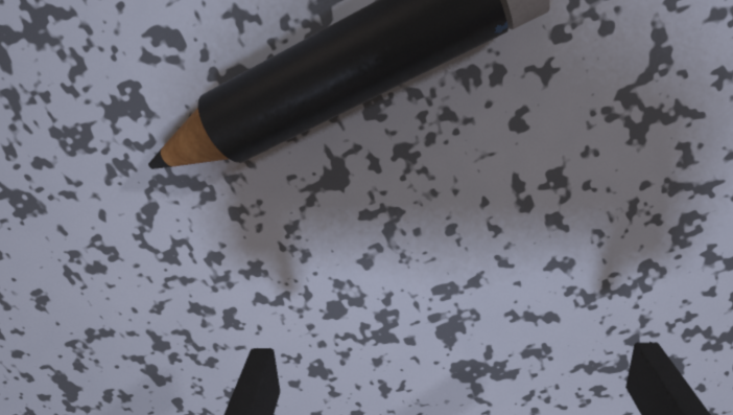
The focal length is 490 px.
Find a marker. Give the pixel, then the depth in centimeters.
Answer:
[365, 54], 9.2 centimeters

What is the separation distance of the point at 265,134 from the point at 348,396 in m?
0.09

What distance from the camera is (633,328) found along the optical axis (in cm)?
13.4

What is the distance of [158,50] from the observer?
0.11m

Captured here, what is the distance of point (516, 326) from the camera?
13.7 cm

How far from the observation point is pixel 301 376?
15.1cm

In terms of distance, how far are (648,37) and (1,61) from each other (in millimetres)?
145

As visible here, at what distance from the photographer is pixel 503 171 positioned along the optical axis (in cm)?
11.7

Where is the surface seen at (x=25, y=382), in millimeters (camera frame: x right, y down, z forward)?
(-106, 54, 161)

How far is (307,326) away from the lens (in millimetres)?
143

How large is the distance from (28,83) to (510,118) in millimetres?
112

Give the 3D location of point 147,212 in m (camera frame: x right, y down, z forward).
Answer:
(-0.057, 0.001, 0.130)

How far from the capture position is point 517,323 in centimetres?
13.6

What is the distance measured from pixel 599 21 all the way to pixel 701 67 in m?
0.03

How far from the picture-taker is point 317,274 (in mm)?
135
